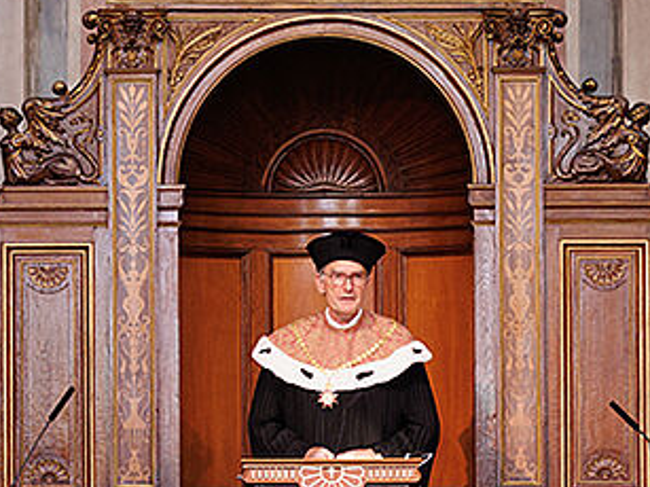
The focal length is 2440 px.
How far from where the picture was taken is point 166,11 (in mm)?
11183

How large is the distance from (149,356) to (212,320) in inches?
49.2

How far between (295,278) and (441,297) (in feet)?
2.48

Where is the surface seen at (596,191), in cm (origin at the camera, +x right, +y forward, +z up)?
(123, 1107, 24)

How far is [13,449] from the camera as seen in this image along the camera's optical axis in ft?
35.8

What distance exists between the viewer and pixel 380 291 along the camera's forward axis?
12.4 m

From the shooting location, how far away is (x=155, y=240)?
1111cm

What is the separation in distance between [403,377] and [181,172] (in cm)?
148

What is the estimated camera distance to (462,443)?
1218 cm

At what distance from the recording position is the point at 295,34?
11.2 m

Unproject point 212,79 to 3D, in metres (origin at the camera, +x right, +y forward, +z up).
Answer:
(-0.51, 11.16, 0.75)

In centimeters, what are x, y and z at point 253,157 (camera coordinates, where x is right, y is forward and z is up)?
(-36, 1233, 43)

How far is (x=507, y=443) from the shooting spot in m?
10.9

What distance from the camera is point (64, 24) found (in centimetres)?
1363

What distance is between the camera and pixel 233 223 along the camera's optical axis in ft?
40.4

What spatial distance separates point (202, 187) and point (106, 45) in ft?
4.06

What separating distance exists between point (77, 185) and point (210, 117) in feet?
3.78

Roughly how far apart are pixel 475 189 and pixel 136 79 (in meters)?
1.63
